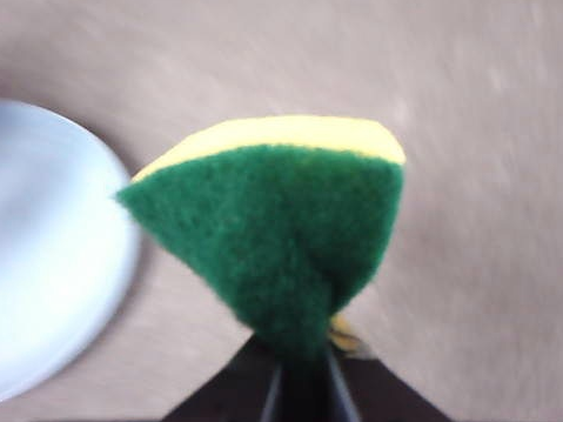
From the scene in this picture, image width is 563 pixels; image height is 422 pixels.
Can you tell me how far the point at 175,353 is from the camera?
0.33 metres

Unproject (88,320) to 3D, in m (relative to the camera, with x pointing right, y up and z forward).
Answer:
(-0.114, -0.065, 0.321)

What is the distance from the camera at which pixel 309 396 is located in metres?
0.11

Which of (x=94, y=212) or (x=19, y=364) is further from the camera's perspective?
(x=94, y=212)

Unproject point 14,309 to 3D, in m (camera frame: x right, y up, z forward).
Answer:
(-0.162, -0.060, 0.331)

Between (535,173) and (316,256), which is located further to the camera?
(535,173)

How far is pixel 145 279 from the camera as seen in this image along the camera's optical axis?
34.7 cm

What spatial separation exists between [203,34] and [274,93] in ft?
0.25

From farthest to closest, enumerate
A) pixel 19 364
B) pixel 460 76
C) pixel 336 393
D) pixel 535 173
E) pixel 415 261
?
pixel 460 76
pixel 535 173
pixel 415 261
pixel 19 364
pixel 336 393

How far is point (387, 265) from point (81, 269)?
198mm

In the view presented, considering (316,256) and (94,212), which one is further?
(94,212)

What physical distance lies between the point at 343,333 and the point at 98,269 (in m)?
0.26

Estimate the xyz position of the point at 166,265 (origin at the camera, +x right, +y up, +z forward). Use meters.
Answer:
(-0.076, -0.036, 0.352)

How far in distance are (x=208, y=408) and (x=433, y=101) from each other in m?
0.36

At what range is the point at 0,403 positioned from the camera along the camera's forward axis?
31.5 cm

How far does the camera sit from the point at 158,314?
1.110 feet

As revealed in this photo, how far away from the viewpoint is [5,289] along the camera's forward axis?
33.6 cm

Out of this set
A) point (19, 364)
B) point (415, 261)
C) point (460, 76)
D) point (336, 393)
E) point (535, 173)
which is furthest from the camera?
point (460, 76)

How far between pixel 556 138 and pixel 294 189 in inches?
14.00

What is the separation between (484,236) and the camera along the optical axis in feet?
1.19

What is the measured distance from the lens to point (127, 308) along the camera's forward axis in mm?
339

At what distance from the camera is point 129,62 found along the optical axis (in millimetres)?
412

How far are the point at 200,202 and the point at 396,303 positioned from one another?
10.26 inches
